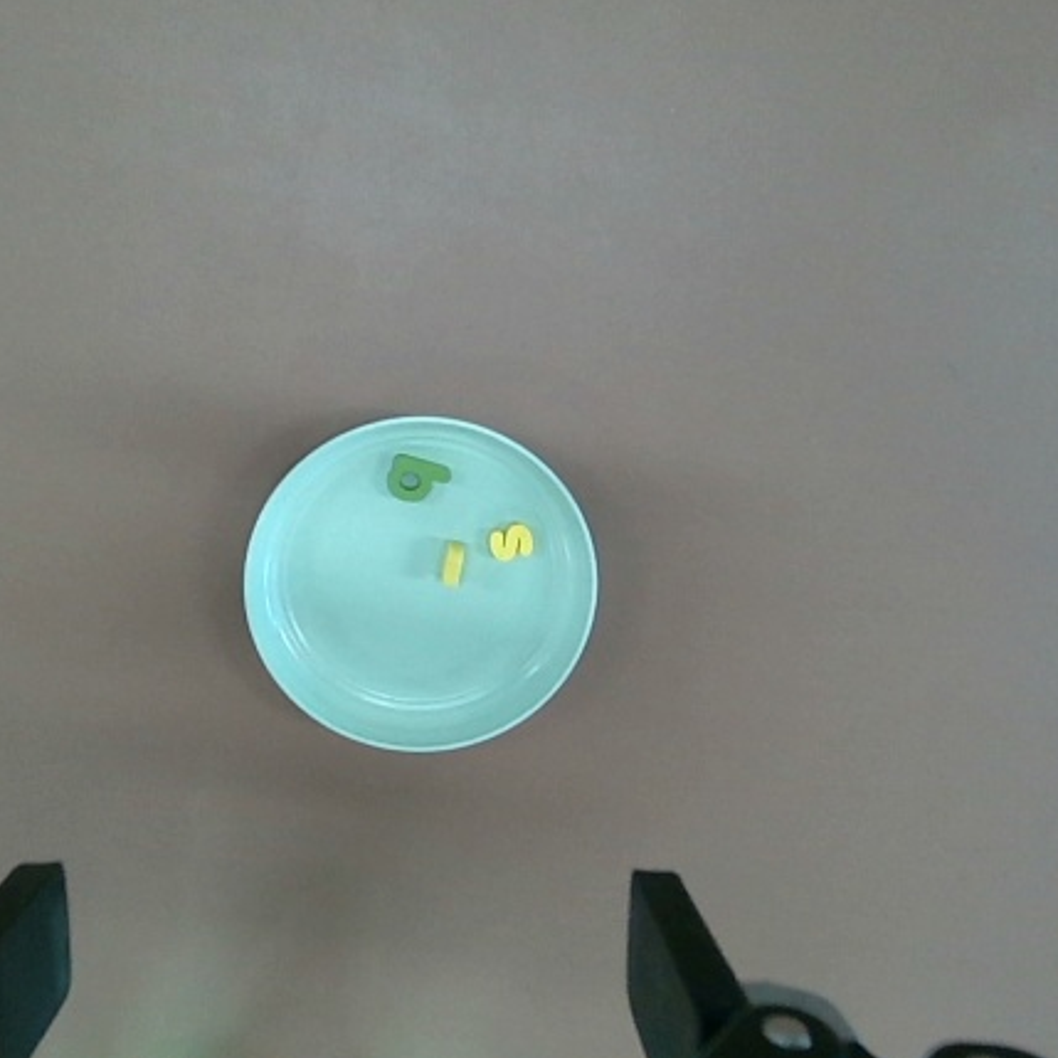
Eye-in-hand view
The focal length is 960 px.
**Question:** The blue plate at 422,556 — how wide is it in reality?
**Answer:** It measures about 198 mm.

